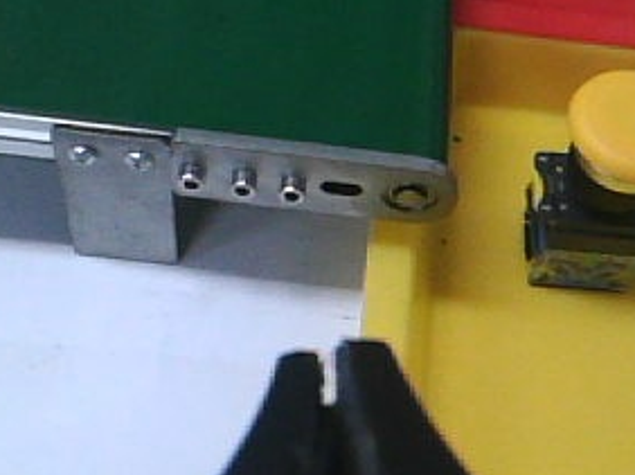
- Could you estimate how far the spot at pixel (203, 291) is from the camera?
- 35.9 cm
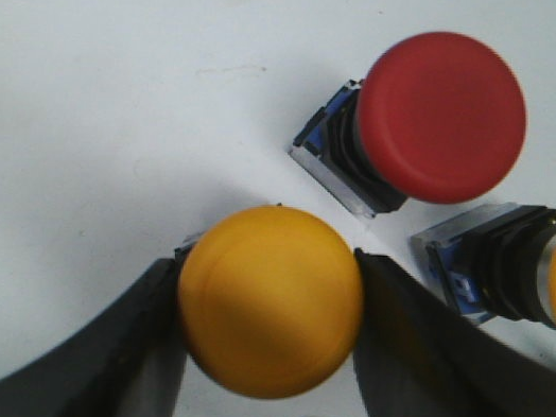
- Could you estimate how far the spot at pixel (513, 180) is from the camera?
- 20.4 cm
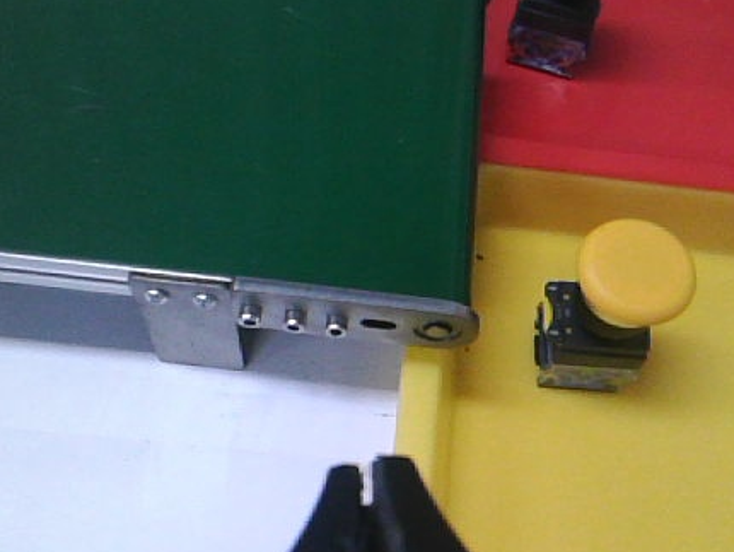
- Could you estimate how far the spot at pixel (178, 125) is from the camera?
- 29.5 cm
